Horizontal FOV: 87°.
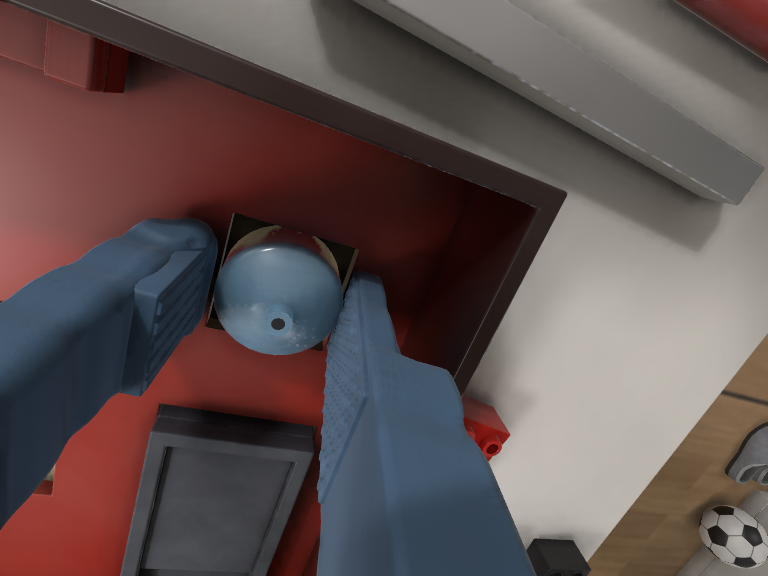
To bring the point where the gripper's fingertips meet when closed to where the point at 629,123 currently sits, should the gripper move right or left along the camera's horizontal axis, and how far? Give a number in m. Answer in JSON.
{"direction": "right", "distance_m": 0.099}

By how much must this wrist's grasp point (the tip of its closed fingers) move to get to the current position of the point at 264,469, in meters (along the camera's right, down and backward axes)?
(-0.031, 0.064, -0.015)

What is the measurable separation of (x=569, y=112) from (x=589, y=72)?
0.041 ft

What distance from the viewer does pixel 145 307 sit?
0.085 metres

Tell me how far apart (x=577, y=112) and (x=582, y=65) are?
0.045 ft

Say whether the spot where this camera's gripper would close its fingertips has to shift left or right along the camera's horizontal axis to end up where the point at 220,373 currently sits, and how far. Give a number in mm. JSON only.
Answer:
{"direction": "left", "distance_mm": 44}

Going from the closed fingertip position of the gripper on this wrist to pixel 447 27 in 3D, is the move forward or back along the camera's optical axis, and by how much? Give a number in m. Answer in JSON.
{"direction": "back", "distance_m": 0.028}

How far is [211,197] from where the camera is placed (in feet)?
0.403

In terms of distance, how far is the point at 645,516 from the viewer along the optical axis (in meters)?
1.656

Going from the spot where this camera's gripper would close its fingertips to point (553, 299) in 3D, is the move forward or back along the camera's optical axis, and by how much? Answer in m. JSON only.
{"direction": "forward", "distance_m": 0.040}

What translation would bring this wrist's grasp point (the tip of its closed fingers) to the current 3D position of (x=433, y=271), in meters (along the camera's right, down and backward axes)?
(0.034, -0.013, -0.004)

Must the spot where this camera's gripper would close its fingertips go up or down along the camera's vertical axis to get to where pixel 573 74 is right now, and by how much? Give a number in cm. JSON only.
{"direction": "up", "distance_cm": 7.4}

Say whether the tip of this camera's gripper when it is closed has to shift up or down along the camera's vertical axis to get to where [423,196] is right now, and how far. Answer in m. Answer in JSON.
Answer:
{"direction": "up", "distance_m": 0.038}

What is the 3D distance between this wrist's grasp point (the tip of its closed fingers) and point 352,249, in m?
0.022

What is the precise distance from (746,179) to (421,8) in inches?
5.53

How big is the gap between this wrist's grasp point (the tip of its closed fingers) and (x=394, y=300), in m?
0.021

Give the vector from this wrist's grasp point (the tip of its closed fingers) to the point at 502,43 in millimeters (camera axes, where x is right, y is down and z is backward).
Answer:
(51, -80, 24)

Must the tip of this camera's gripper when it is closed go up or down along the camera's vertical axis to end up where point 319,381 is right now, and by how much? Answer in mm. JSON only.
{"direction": "down", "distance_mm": 29}

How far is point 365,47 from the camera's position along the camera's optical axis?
0.422 ft

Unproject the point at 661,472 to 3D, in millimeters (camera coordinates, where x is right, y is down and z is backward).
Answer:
(1061, 706, -1549)
